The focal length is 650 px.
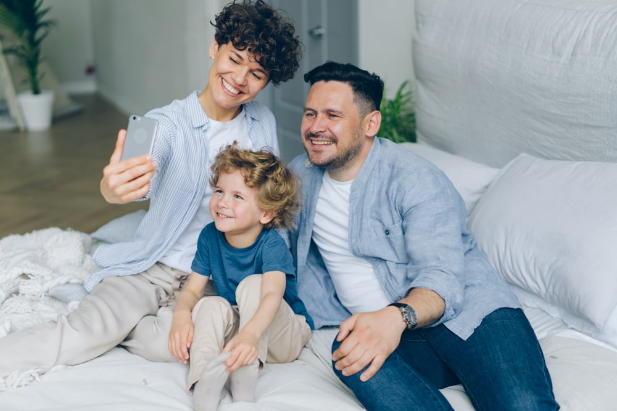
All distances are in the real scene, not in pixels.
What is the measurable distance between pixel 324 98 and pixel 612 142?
862 mm

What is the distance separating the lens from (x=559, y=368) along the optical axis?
1.61m

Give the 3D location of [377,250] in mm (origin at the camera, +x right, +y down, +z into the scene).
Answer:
(192, 125, 1806)

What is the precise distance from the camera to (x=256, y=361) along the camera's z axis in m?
1.54

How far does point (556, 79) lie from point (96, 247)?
1.80m

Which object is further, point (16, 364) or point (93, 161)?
point (93, 161)

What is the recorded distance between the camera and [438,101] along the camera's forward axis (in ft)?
8.32

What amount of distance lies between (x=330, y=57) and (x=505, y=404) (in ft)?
9.52

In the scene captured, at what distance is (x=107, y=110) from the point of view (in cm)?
695

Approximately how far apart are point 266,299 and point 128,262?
0.57 metres

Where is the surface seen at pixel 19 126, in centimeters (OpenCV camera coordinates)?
(-272, -75, 611)

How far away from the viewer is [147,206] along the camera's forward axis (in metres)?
3.95

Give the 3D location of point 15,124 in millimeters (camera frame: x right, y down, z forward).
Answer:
(-2779, -771, 6141)

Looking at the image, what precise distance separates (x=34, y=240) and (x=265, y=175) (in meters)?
1.16

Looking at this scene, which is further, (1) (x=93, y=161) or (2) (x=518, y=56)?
(1) (x=93, y=161)

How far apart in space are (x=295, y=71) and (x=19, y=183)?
3007mm

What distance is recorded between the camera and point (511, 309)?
1.70 metres

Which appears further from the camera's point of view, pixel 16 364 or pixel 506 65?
pixel 506 65

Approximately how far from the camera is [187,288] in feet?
5.89

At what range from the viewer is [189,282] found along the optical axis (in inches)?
71.2

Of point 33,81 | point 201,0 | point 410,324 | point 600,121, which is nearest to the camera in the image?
point 410,324

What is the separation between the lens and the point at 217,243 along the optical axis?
181cm

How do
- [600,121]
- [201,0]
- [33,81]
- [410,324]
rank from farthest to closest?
[33,81], [201,0], [600,121], [410,324]
